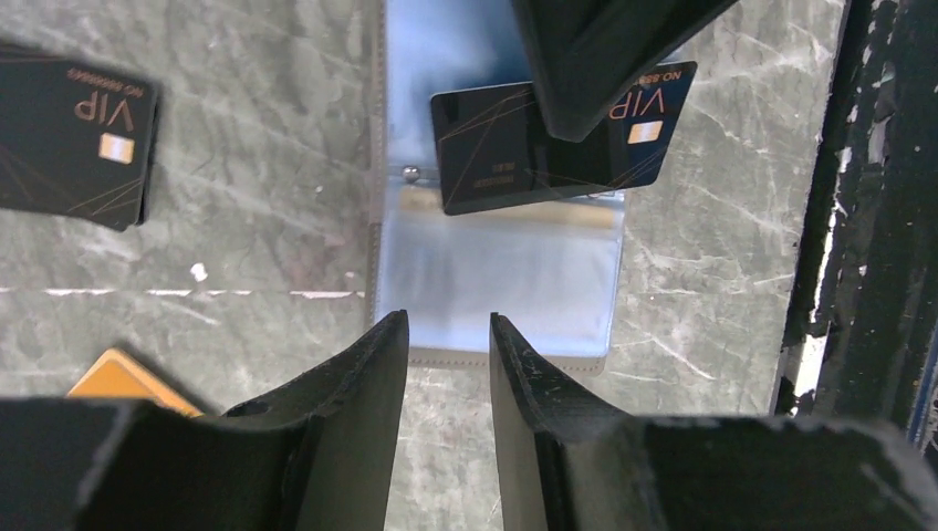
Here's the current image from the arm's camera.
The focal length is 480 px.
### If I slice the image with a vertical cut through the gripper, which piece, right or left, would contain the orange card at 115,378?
left

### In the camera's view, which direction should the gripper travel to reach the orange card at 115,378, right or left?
left

